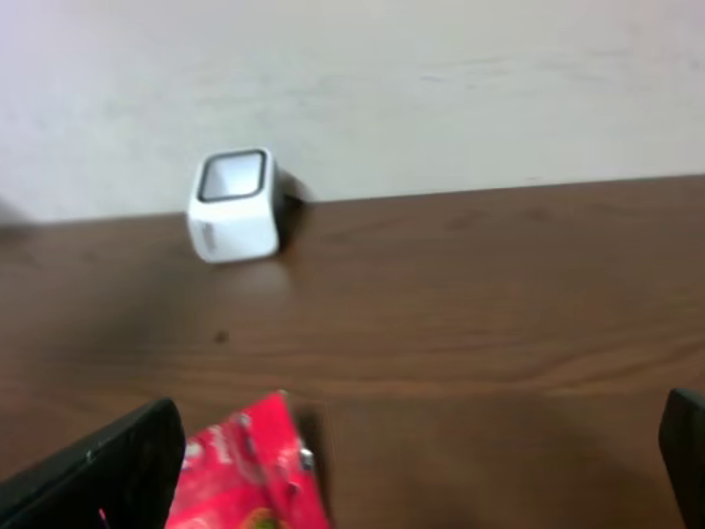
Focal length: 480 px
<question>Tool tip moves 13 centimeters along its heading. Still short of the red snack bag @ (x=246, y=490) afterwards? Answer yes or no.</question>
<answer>No.</answer>
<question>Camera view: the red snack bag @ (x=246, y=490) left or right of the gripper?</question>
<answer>left</answer>
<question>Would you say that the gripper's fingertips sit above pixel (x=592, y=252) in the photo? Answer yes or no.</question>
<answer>No.</answer>
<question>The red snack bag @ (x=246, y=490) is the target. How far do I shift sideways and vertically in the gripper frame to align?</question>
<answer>Left: 8.1 centimeters; down: 12.4 centimeters.</answer>
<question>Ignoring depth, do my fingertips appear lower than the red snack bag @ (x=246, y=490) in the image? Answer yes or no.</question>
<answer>No.</answer>
